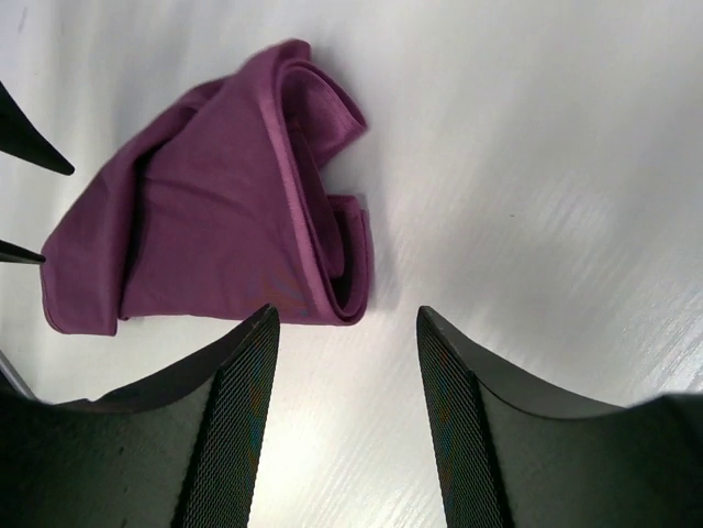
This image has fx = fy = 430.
(1) how far sideways is the cloth seen at (209, 219) from the tool tip
Measure in m. Digits only. Use signs: + is right.
Solution: -0.078
(2) Camera-to-cloth seen at (209, 219) range in m? Digits only.
Solution: 0.238
